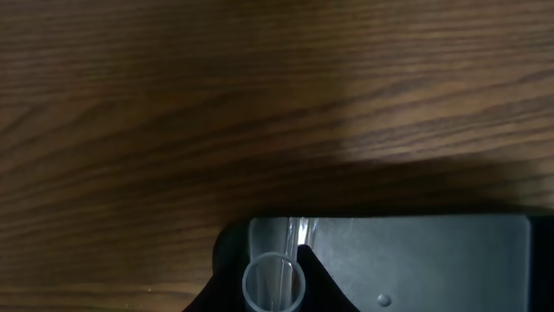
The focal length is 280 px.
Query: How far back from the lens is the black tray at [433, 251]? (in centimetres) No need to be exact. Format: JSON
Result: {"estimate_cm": 17}
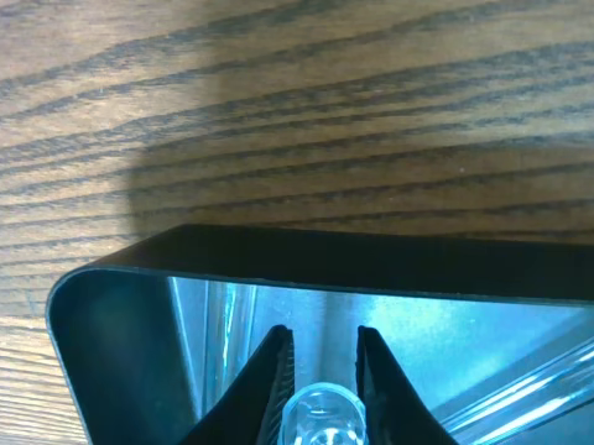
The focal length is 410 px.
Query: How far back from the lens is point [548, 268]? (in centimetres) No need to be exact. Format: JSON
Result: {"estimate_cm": 9}
